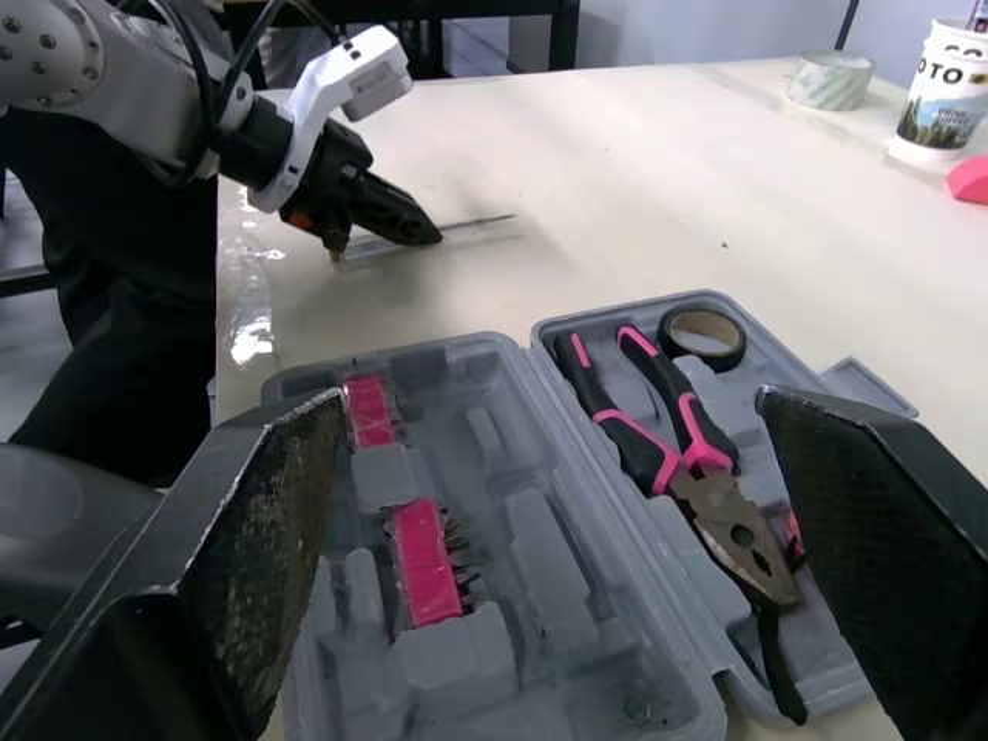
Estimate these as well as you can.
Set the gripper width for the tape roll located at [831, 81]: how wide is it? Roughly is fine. 0.07m.
